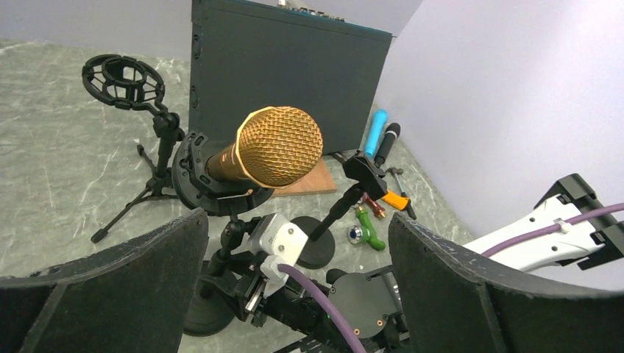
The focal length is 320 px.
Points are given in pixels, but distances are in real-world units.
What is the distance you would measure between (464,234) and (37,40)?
110.2 cm

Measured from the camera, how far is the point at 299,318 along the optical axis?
0.318 metres

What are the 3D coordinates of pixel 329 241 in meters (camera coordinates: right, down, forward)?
(0.036, 0.126, 0.638)

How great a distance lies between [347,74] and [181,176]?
47.3cm

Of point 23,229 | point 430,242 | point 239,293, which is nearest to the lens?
point 430,242

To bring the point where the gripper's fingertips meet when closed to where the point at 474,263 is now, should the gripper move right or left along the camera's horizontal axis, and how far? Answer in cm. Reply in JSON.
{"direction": "right", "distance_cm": 5.1}

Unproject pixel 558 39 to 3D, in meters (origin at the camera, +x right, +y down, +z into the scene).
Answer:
(0.569, -0.321, 0.724)

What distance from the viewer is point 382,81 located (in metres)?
1.143

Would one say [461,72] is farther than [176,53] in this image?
Yes

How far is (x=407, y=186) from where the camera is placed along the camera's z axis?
2.957 feet

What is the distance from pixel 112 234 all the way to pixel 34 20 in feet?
1.557

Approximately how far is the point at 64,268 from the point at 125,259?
14mm

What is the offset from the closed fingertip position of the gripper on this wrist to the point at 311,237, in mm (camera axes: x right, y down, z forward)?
(7, 95, 461)

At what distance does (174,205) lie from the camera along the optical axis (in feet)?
1.801

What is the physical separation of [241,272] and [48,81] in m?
0.539

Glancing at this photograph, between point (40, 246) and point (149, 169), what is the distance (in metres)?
0.196

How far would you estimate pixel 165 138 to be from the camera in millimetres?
427

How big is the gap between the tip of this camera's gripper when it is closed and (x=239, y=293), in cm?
20.1

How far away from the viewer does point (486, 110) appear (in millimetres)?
866

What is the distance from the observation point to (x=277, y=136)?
22.4 cm

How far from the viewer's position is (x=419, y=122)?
40.98 inches

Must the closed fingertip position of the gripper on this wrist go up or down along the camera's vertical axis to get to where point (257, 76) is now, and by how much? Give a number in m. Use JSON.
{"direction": "up", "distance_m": 0.198}

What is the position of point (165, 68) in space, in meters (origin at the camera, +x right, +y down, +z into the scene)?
(-0.347, -0.264, 0.753)

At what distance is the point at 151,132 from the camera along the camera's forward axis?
0.621 meters

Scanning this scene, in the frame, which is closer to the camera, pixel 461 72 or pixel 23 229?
pixel 23 229

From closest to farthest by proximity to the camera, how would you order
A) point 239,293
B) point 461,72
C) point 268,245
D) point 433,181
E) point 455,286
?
1. point 455,286
2. point 268,245
3. point 239,293
4. point 461,72
5. point 433,181

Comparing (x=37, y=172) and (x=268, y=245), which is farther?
(x=37, y=172)
